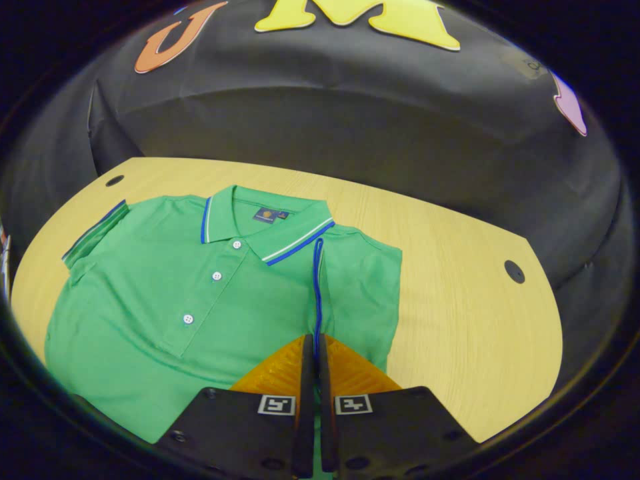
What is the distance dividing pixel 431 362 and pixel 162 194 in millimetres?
451

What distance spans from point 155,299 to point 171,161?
1.431 ft

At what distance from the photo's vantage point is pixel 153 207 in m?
0.24

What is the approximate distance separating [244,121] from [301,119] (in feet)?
0.37

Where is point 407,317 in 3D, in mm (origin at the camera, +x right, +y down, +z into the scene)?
(84, 83, 180)

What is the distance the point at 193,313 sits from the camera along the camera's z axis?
149 millimetres

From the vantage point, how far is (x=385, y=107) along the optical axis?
27.1cm

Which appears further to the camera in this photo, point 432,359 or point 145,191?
point 145,191

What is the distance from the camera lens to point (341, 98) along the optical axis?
274mm

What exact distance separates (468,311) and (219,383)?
0.839ft

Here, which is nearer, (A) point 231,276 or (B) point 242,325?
(B) point 242,325

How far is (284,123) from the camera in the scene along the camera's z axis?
0.33 m

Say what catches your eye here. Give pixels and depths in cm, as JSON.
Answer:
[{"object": "shirt", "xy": [364, 289], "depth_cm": 19.7}]

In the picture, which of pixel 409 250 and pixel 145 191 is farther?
pixel 145 191

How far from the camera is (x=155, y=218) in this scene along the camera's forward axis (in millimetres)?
230

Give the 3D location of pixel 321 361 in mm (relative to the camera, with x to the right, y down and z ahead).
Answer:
(1, 76, 101)

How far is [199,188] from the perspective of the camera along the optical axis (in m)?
0.31

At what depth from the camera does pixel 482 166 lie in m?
0.29
